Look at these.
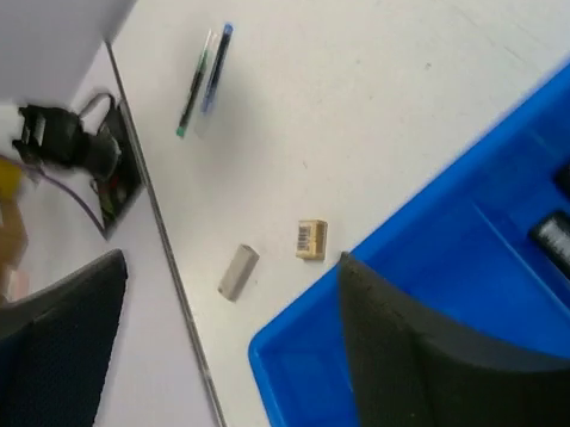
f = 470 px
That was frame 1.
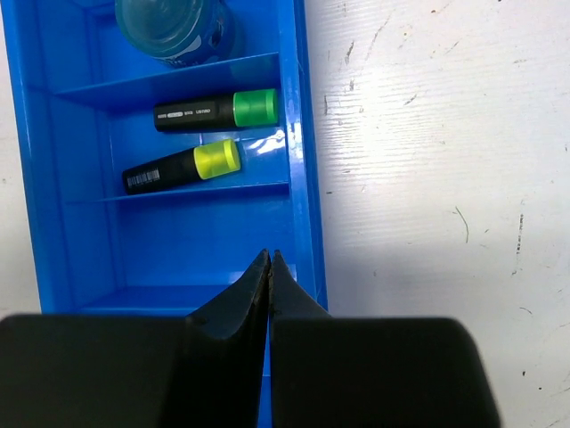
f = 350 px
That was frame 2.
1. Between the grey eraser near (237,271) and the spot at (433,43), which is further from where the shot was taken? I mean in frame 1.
the grey eraser near (237,271)
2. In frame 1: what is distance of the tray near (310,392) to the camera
12.7 in
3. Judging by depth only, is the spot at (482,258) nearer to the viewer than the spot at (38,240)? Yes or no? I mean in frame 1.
yes
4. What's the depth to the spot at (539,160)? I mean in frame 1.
10.3 in
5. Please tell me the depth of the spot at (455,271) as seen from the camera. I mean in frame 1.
12.5 in
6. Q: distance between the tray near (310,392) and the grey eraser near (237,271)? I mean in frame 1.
6.4 in
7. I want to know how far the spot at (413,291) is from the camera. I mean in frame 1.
13.1 in
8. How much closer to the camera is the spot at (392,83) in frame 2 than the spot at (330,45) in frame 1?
7.2 in
